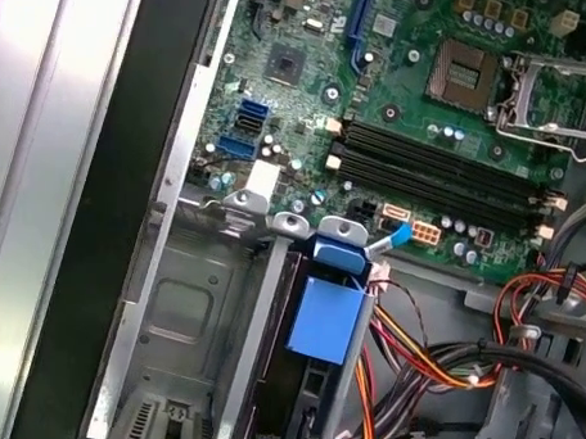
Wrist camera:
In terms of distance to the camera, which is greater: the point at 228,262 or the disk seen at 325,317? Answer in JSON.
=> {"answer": "point at 228,262"}
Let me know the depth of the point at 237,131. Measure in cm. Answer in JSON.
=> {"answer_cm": 31}
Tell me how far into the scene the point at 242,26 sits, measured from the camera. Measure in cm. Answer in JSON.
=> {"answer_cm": 31}
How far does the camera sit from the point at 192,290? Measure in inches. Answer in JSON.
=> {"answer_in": 12}
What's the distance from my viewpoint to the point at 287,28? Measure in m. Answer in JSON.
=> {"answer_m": 0.32}
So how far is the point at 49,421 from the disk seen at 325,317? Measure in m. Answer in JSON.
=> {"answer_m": 0.09}
